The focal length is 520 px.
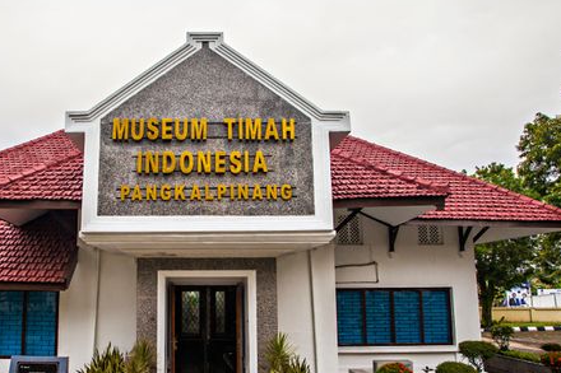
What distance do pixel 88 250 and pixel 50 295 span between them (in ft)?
4.01

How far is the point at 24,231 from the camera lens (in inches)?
399

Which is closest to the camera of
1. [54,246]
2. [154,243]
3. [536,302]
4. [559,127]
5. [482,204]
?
[154,243]

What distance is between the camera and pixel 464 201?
12279mm

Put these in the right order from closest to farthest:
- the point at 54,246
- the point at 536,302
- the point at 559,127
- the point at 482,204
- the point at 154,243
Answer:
the point at 154,243
the point at 54,246
the point at 482,204
the point at 559,127
the point at 536,302

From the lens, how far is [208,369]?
34.4ft

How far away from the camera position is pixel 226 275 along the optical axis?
9.25 m

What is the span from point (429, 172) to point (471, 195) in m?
1.07

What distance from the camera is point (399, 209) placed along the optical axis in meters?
10.3

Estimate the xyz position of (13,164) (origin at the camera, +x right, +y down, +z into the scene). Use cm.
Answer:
(-666, -57, 1220)

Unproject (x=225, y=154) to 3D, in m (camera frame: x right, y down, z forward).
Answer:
(-0.91, -0.51, 8.32)

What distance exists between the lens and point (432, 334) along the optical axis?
12071 mm

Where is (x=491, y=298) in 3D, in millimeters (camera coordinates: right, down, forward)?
(9402, 5145, 24954)

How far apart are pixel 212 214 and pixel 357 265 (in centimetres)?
499

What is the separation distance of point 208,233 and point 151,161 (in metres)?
1.51

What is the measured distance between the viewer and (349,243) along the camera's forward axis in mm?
12024

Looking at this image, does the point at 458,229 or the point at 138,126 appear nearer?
the point at 138,126

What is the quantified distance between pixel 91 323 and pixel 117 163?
320 centimetres

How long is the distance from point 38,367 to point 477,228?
966 cm

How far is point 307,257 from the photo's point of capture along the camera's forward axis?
957cm

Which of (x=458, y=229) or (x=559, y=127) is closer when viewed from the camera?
(x=458, y=229)

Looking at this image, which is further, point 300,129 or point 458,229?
point 458,229

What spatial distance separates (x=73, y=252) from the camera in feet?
30.9
